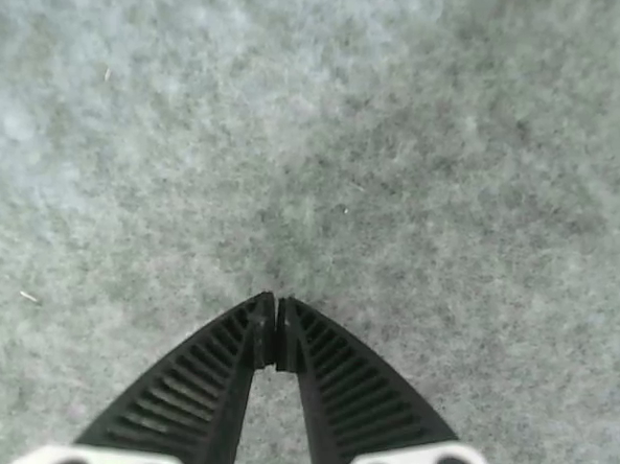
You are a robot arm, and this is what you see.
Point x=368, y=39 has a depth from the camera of 11.1 cm.
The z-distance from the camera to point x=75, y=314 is 12.7 cm.
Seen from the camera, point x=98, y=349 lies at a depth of 13.0 cm.
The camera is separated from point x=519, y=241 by 12.5 cm.
